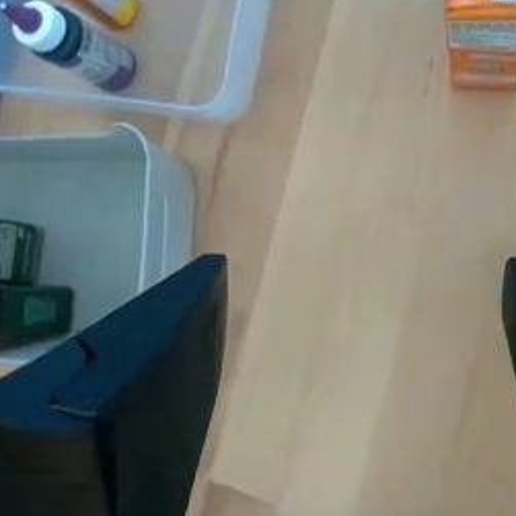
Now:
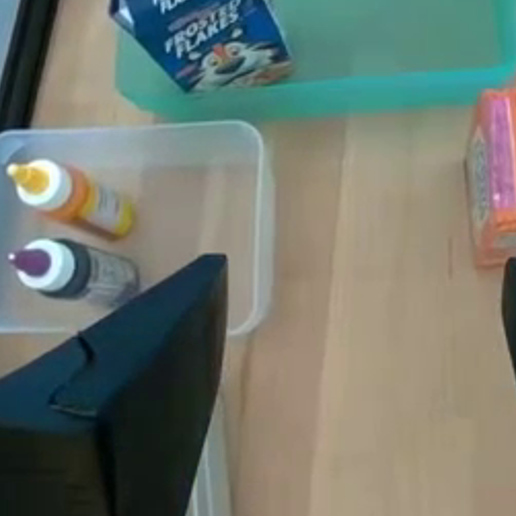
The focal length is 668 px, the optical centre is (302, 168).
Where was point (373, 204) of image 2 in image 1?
[363, 18]
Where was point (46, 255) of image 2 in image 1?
[38, 13]
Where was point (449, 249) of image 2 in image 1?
[429, 68]
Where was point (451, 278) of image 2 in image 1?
[426, 96]
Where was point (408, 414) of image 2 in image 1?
[362, 215]
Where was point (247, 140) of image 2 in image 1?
out of view
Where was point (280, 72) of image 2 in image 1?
out of view
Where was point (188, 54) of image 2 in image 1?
out of view
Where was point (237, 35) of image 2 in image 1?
out of view
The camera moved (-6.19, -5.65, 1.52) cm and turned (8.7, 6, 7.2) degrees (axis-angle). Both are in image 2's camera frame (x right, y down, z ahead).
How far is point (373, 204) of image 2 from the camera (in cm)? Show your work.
Match in image 1: (363, 18)
Lens distortion: small
With the camera's turn undone = (363, 18) rotated by (-8.7, -6, -7.2) degrees = (280, 120)
Parallax in x = 280 - 373 = -93 px
Pixels from centre = 280 - 302 = -22 px
Depth = (focal length * move right - pixels from centre * move ahead) / parallax = (668 * (-6.19) - (-22) * 1.52) / (-93) = (-4134.92 - (-33.44)) / (-93) = -4101.48 / (-93) = 44.1 cm
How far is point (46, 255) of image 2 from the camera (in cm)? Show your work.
Match in image 1: (38, 13)
Lens distortion: small
With the camera's turn undone = (38, 13) rotated by (-8.7, -6, -7.2) degrees = (-52, 151)
Parallax in y = 151 - 255 = -104 px
Pixels from centre = 151 - 168 = -17 px
Depth = (focal length * move down - pixels from centre * move ahead) / parallax = (668 * (-5.65) - (-17) * 1.52) / (-104) = (-3774.2 - (-25.84)) / (-104) = -3748.36 / (-104) = 36.0 cm
